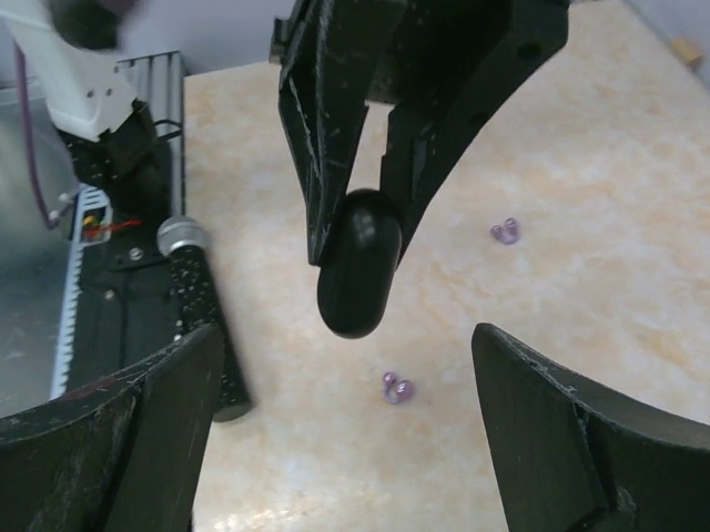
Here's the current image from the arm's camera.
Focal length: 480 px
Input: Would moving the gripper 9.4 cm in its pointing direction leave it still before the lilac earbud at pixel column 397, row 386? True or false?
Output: true
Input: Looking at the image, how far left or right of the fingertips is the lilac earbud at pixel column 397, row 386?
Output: 3.9 cm right to line up with the lilac earbud at pixel column 397, row 386.
